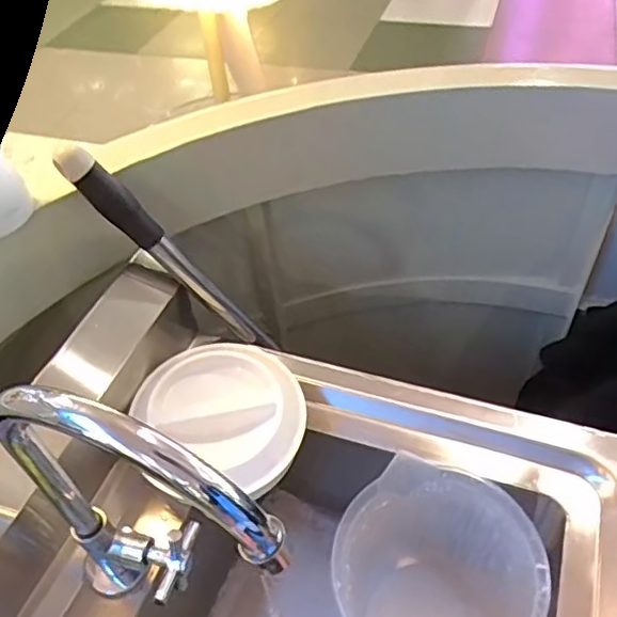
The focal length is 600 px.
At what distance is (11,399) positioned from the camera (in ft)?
0.931

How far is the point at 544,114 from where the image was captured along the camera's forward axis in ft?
2.056

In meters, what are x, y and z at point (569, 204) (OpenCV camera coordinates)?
(0.314, -0.125, 0.728)

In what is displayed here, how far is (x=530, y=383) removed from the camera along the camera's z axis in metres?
0.907

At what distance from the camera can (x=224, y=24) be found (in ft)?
3.451

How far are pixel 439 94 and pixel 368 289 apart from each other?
12.98 inches

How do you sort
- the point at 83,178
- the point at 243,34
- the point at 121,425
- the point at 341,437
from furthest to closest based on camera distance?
the point at 243,34
the point at 341,437
the point at 83,178
the point at 121,425

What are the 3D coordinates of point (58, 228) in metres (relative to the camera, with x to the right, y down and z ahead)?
(-0.220, -0.070, 0.532)

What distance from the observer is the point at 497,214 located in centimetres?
75.4

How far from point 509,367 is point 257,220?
47.1cm

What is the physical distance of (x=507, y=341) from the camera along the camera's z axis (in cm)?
92.1

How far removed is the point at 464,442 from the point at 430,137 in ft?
1.038

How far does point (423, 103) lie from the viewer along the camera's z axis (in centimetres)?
60.6

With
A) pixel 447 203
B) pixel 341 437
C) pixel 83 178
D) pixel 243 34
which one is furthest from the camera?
pixel 243 34

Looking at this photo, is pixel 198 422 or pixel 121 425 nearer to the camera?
pixel 121 425

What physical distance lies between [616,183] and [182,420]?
1.759 ft

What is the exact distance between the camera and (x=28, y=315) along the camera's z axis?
0.542m

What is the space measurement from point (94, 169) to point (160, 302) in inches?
6.36

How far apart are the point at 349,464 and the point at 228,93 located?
920 mm

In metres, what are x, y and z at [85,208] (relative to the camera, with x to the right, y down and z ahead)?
(-0.195, -0.087, 0.529)

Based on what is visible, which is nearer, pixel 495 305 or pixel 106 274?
pixel 106 274

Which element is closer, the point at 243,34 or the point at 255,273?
the point at 255,273

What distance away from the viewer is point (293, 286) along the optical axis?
0.833 metres
